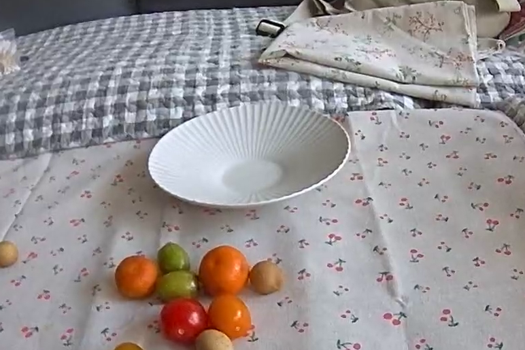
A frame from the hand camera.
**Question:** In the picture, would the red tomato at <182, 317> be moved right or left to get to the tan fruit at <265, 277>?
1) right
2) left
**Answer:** 1)

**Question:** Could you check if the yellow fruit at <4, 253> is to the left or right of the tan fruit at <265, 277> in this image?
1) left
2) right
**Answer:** 1)

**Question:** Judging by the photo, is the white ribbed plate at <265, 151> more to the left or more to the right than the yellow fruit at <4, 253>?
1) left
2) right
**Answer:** 2)

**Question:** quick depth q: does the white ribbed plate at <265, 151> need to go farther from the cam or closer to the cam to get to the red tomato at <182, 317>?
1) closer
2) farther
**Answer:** 1)

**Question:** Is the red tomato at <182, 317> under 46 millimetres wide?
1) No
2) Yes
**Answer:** 2)

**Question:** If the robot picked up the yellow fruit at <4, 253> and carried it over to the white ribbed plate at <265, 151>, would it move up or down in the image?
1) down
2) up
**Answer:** 2)

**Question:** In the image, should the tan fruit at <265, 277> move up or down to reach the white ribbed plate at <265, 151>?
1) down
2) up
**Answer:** 2)

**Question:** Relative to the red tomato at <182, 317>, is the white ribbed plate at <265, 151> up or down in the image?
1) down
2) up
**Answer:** 2)

